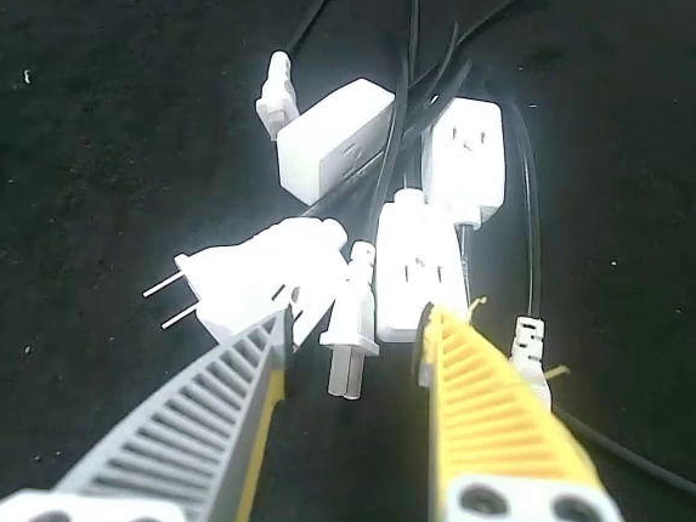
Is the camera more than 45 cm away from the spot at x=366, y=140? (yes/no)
no

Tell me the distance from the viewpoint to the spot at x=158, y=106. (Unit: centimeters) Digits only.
23.8

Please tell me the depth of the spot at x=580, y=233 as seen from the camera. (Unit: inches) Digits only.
9.5

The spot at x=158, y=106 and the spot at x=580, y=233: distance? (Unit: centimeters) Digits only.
19.1

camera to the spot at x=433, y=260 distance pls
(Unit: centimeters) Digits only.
19.8

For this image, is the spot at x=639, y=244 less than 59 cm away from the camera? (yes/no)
yes

